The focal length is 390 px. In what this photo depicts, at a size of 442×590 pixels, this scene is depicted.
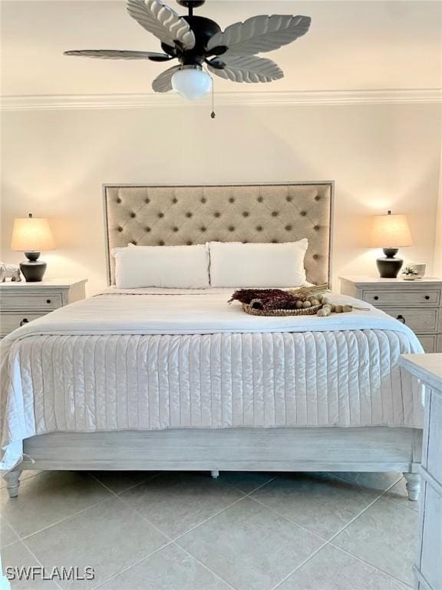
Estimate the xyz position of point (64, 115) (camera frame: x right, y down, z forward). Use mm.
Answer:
(-1379, -1574, 3455)

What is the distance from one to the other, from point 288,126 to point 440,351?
2252 mm

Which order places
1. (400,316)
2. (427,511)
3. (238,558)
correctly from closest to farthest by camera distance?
1. (427,511)
2. (238,558)
3. (400,316)

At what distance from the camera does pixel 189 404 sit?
164 centimetres

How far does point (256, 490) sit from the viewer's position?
5.89ft

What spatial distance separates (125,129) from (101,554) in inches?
125

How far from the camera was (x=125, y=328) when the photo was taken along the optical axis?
5.66 feet

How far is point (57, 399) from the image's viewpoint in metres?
1.66

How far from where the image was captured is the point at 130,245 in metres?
3.34

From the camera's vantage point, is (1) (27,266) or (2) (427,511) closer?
(2) (427,511)

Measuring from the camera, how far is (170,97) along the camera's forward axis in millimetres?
3377

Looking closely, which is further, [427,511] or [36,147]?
[36,147]

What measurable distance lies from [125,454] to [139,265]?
1639 millimetres

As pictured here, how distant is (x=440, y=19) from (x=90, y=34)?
6.70 feet

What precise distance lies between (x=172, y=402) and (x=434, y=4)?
8.13 feet

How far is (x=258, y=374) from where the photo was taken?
1.63 metres

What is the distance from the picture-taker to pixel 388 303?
3123 millimetres

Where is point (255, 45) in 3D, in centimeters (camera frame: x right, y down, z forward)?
(14, -102, 161)

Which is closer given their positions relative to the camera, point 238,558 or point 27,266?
point 238,558

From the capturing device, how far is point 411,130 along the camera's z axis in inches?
135

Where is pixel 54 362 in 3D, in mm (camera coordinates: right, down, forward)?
(-701, 285, 1652)

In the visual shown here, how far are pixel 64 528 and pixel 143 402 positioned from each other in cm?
57

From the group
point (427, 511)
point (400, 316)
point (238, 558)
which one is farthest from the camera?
point (400, 316)
